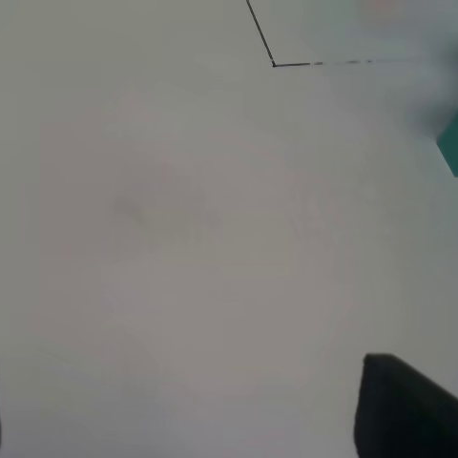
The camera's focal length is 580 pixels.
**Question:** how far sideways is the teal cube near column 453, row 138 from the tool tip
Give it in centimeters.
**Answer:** My estimate is 22.6 centimeters right.

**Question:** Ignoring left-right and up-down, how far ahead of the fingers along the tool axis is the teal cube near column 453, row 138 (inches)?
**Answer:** About 13.9 inches.

